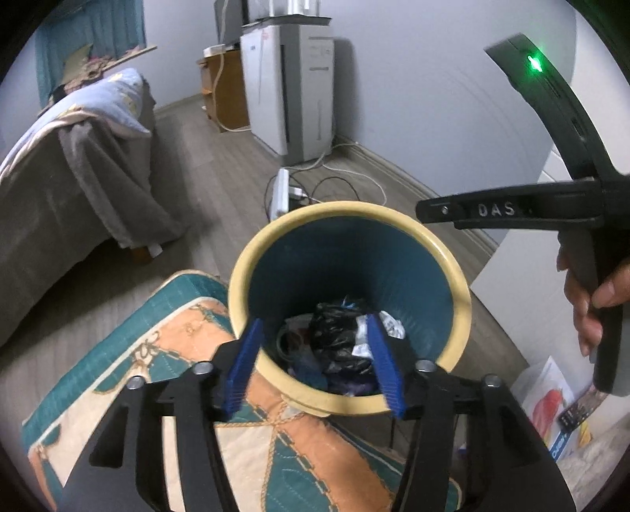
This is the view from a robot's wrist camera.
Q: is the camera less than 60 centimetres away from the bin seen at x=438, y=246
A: Yep.
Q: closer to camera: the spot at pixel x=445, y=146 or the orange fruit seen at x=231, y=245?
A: Not in the image.
